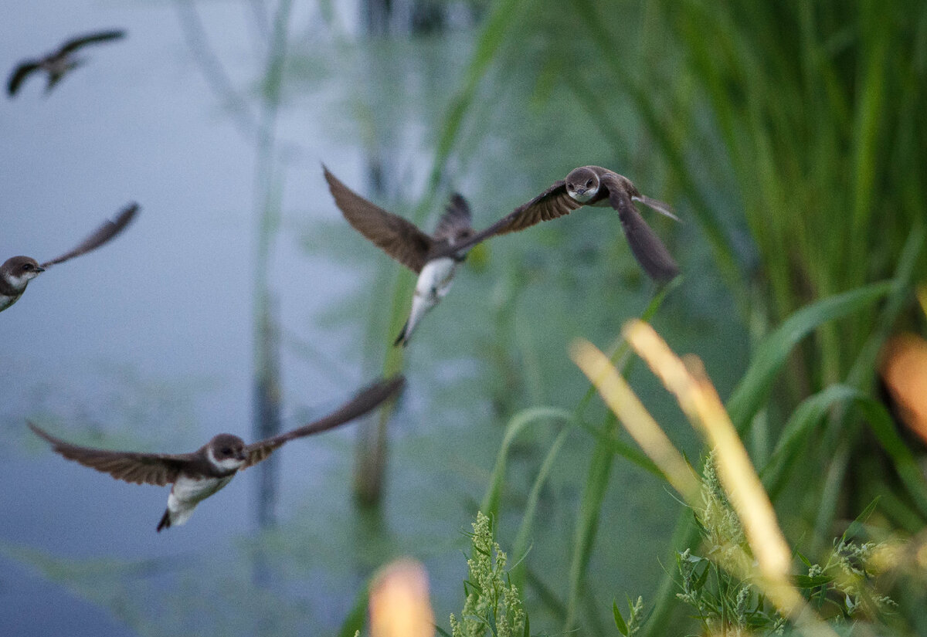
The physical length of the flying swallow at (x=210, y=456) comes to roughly 9.6 in.
